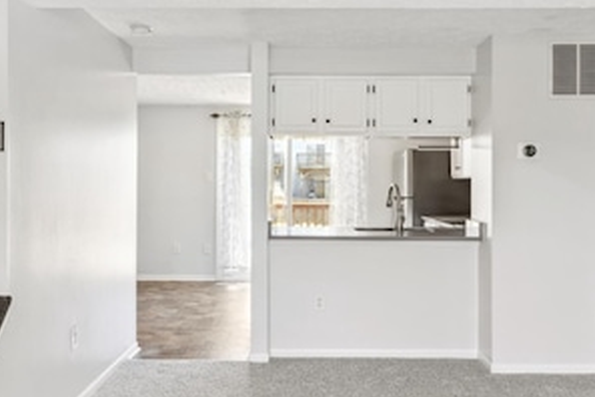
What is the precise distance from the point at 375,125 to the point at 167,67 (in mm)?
1653

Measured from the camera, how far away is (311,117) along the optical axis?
208 inches

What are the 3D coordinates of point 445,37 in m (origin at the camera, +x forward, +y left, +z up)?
(4.84, -1.02, 1.12)

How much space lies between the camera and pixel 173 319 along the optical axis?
6644 millimetres

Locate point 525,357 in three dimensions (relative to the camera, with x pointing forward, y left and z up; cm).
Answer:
(488, -159, -111)

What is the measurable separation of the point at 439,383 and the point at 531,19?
2.37m

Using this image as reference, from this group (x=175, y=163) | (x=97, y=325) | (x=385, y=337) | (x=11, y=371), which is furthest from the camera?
(x=175, y=163)

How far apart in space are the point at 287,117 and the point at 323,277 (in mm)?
1244

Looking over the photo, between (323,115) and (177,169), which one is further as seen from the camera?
(177,169)

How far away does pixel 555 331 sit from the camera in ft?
16.0

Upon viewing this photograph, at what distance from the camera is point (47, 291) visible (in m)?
3.43

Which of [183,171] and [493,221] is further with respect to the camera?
[183,171]

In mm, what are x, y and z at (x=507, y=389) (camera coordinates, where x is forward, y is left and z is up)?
(4440, -1330, -1212)

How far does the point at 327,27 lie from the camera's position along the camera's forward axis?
4.49 m

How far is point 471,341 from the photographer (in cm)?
526

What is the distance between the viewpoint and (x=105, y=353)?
4.52 meters

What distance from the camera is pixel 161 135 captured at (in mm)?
9107

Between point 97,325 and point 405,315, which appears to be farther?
point 405,315

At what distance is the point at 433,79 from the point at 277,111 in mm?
1222

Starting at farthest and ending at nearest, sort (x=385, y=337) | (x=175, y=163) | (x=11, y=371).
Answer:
1. (x=175, y=163)
2. (x=385, y=337)
3. (x=11, y=371)

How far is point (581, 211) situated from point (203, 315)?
3.68 metres

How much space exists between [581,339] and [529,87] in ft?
5.87

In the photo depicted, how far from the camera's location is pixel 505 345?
4.87m
